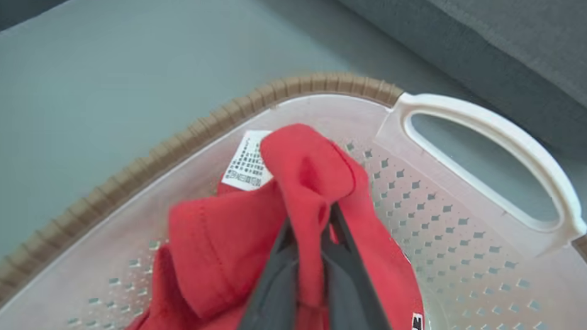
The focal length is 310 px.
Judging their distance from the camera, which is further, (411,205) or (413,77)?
(413,77)

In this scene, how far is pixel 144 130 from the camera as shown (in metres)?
0.322

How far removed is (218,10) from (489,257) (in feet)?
1.341

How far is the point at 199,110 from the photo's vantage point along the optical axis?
0.340 meters

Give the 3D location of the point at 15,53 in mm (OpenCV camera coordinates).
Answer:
(-306, -123, 348)

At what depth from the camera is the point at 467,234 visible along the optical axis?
0.187 meters

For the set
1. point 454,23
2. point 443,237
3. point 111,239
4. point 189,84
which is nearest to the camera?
point 111,239

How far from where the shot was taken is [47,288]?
0.139m

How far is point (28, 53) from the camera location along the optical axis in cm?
35.0

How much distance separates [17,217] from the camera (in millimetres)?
268

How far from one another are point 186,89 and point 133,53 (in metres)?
0.080

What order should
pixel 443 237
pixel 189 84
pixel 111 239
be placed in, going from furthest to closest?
pixel 189 84
pixel 443 237
pixel 111 239

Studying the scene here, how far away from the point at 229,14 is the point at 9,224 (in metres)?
0.329

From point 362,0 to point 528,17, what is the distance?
0.169 m

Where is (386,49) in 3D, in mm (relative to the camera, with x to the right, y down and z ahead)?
(123, -151, 407)

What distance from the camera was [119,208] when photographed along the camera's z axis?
150mm

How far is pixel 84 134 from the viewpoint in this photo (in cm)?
31.2

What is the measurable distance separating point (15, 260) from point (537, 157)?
23.2cm

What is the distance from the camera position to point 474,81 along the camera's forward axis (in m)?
0.308

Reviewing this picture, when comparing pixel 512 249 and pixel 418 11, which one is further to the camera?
pixel 418 11

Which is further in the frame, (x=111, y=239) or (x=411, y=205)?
(x=411, y=205)

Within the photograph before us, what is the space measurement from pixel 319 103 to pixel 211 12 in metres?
0.293

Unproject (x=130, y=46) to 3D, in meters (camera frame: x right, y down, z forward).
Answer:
(-0.186, -0.135, 0.369)
